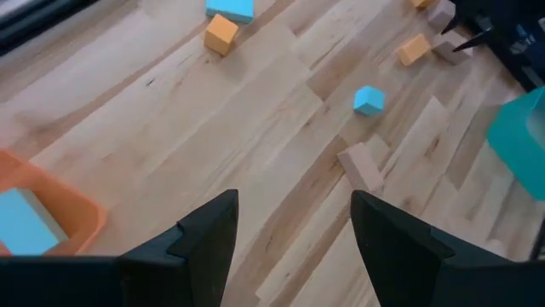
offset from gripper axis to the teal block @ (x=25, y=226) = Left: 222 millimeters, down: 80 millimeters.
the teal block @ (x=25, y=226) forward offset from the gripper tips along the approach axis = 101 millimeters.
